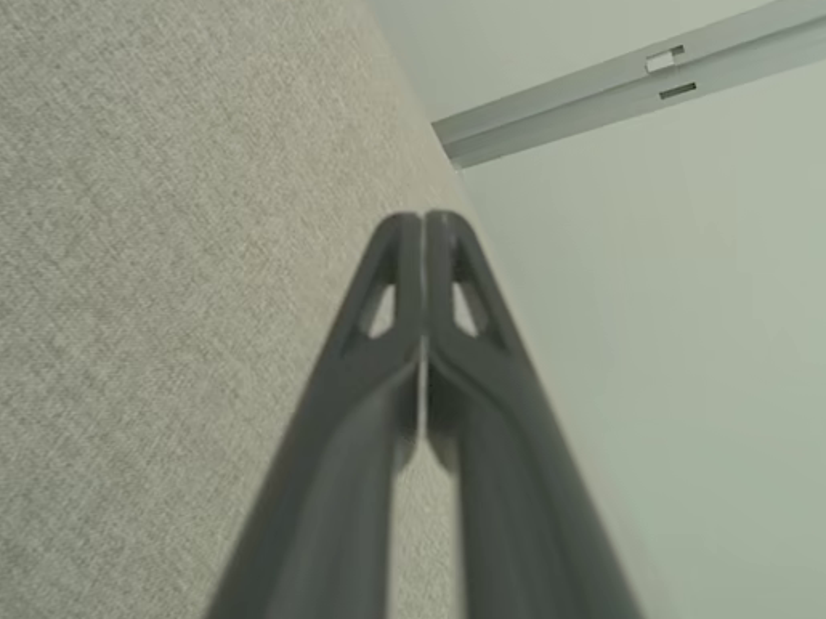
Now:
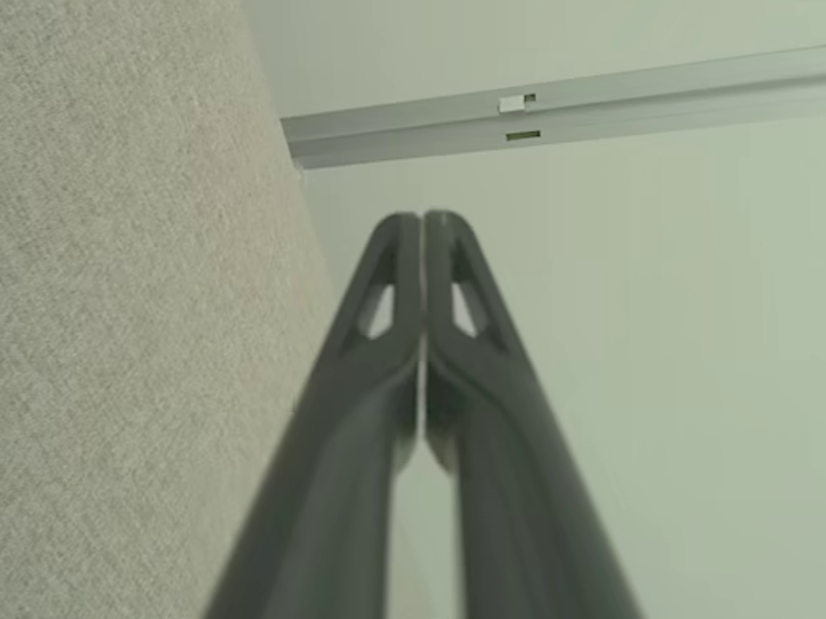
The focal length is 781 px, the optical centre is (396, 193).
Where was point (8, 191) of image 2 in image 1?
[187, 201]
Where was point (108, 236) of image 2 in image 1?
[282, 234]
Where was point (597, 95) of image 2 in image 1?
[751, 31]
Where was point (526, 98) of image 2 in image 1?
[675, 52]
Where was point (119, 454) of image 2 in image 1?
hidden
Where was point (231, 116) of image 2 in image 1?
[377, 113]
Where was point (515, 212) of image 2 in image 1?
[685, 171]
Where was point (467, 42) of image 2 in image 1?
[601, 6]
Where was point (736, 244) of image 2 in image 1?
out of view
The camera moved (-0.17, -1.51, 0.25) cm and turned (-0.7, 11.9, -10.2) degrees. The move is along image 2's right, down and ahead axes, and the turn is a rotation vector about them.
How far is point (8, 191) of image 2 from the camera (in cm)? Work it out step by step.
In image 1: (187, 201)
Lens distortion: small
Corrected for the turn = (187, 201) rotated by (0.7, -11.9, 10.2) degrees = (4, 136)
Disparity in y = 136 - 191 = -55 px
Pixels from centre = 136 - 193 = -57 px
Depth = (focal length × move down - pixels from centre × move ahead) / disparity = (781 × (-1.51) - (-57) × 0.25) / (-55) = (-1179.31 - (-14.25)) / (-55) = -1165.06 / (-55) = 21.2 cm
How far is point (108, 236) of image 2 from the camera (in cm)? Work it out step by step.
In image 1: (282, 234)
Lens distortion: small
Corrected for the turn = (282, 234) rotated by (0.7, -11.9, 10.2) degrees = (104, 189)
Disparity in y = 189 - 236 = -47 px
Pixels from centre = 189 - 193 = -4 px
Depth = (focal length × move down - pixels from centre × move ahead) / disparity = (781 × (-1.51) - (-4) × 0.25) / (-47) = (-1179.31 - (-1)) / (-47) = -1178.31 / (-47) = 25.1 cm
